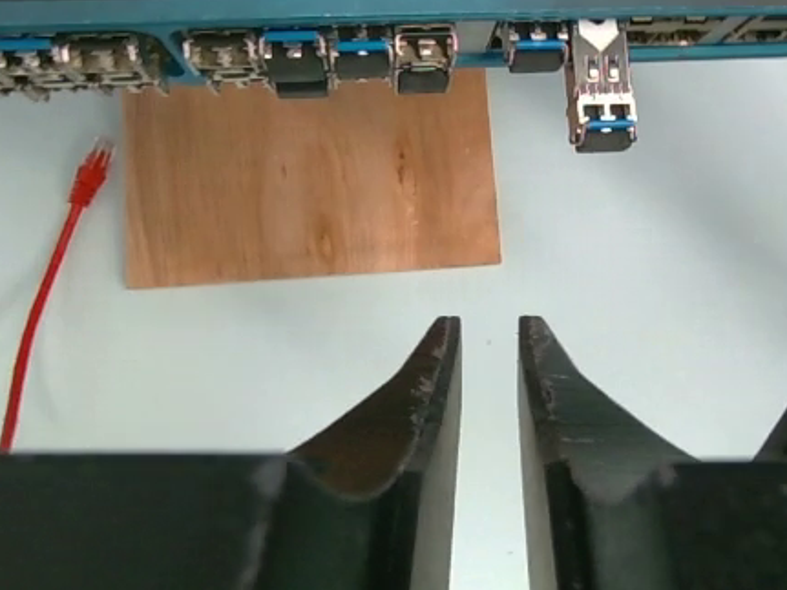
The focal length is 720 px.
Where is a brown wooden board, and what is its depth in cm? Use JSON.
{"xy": [367, 179], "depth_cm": 43.7}
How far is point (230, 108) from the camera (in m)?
0.427
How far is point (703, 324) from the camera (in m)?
0.483
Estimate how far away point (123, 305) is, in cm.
41.1
